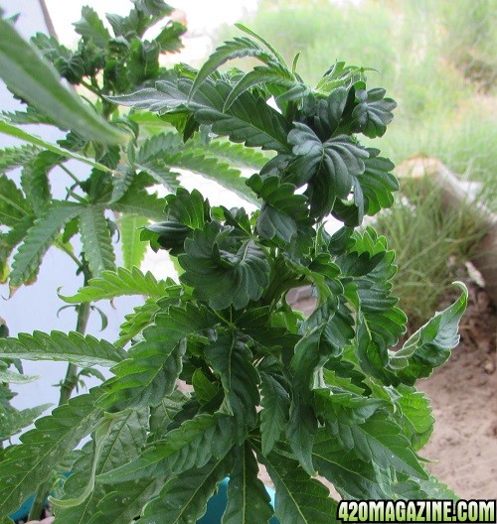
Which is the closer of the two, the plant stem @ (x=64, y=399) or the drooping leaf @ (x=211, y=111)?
The drooping leaf.

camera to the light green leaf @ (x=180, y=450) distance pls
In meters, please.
0.661 meters.

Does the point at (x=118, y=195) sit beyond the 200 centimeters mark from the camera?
No.

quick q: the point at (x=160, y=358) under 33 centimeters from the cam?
No.

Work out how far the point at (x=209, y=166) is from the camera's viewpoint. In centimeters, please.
88.0 centimeters.

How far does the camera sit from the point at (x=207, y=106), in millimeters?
644 millimeters.

